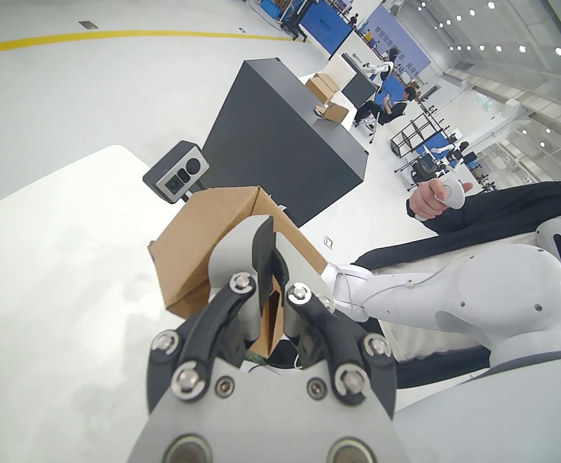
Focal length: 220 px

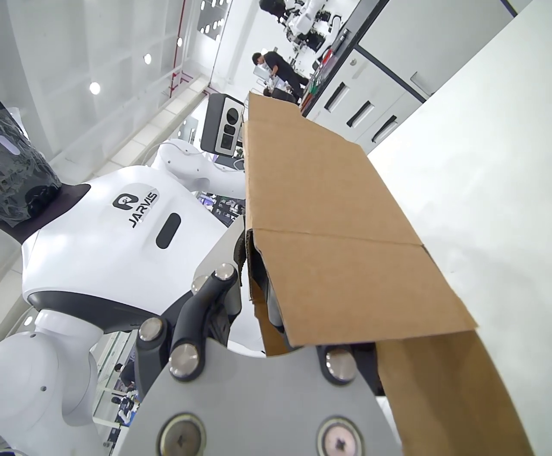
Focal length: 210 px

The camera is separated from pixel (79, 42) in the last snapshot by 2.73 metres.
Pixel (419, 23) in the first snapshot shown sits 5.74 metres from the camera.
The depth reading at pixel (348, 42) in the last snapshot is 0.69 metres.
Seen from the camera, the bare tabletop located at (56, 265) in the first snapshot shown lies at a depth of 0.41 metres.
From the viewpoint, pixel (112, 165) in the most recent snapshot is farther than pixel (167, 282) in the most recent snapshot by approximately 3.91 metres.
